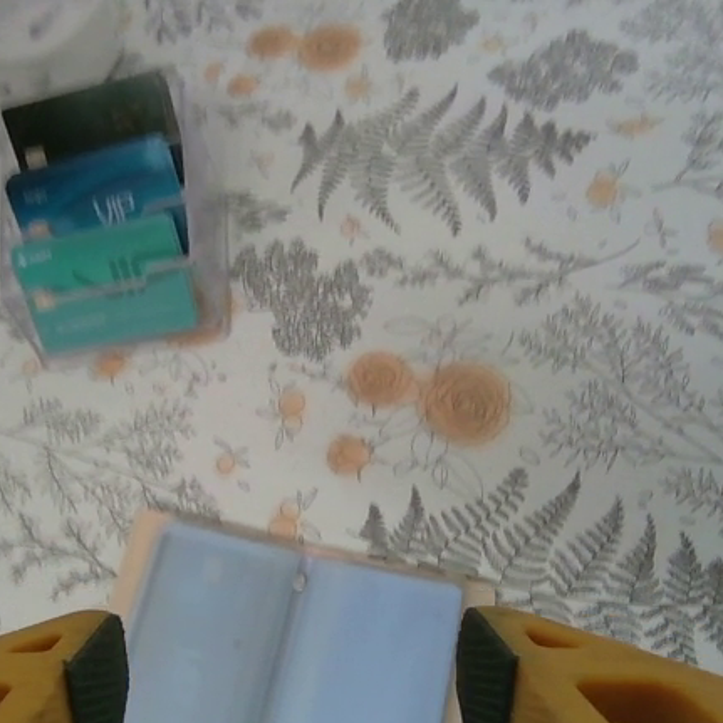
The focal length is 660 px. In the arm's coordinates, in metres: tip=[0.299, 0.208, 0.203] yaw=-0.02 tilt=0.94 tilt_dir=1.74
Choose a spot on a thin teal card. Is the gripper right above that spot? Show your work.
Thin teal card: pixel (106, 286)
Spot straight below the gripper: (408, 691)
Offset right in the image ≈ -0.131 m
Offset up in the image ≈ 0.185 m
Image right, in the arm's axes = (cos(yaw), sin(yaw)) = (cos(-0.02), sin(-0.02)) = (1.000, -0.020)
Image up, in the arm's axes = (-sin(yaw), cos(yaw)) = (0.020, 1.000)
Move = offset right × image right + offset up × image up = -0.131 × (1.000, -0.020) + 0.185 × (0.020, 1.000) = (-0.127, 0.188) m
New position = tip + move = (0.299, 0.208) + (-0.127, 0.188) = (0.172, 0.396) m
Distance to move = √((-0.127)² + 0.188²) = 0.227 m
Lined up (within 0.02 m)? 0.227 ≥ 0.02, so no
